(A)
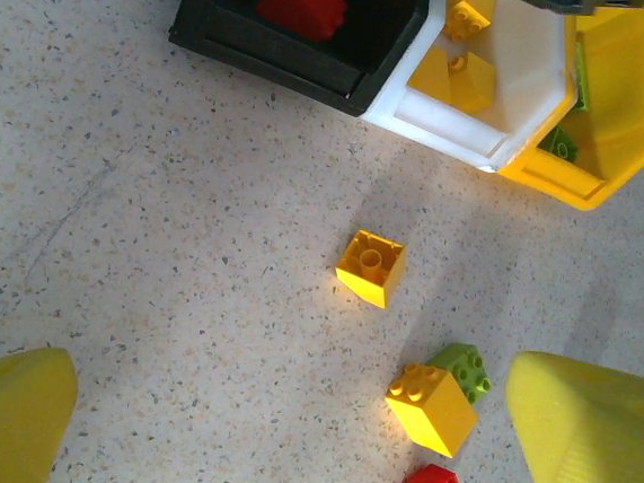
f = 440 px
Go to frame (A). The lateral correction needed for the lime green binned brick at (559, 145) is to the right.
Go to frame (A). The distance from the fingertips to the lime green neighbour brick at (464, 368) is 23 centimetres.
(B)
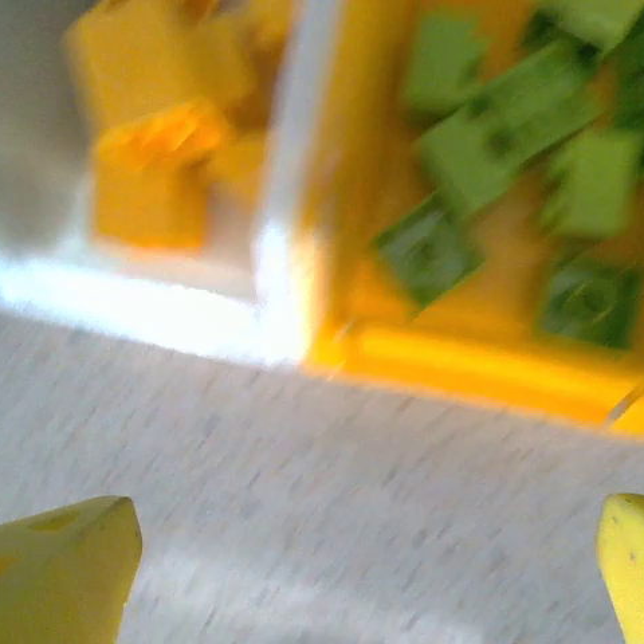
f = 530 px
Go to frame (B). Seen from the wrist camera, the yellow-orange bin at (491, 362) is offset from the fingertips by 4 centimetres to the right.
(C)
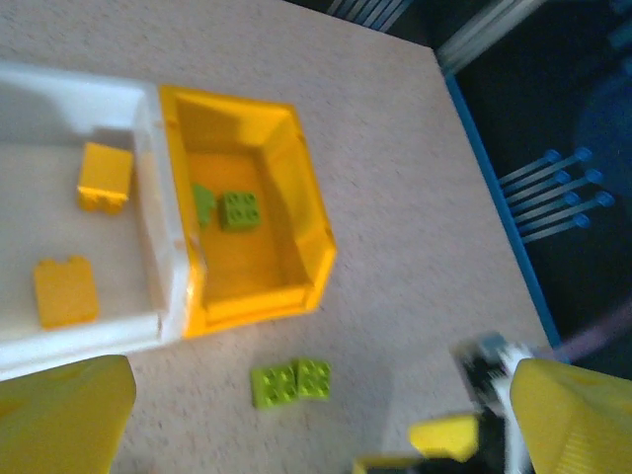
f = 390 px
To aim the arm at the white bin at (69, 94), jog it 17 centimetres to the left and 4 centimetres up.
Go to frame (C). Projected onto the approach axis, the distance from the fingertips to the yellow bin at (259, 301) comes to 18 centimetres.
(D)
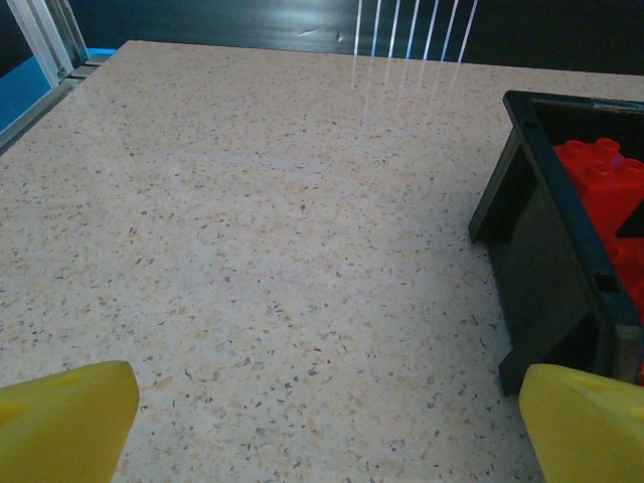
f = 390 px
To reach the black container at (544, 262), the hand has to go right.
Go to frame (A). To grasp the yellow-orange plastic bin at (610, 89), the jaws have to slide right.
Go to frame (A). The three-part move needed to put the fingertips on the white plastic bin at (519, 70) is 16 centimetres to the right, 2 centimetres up and 26 centimetres forward.
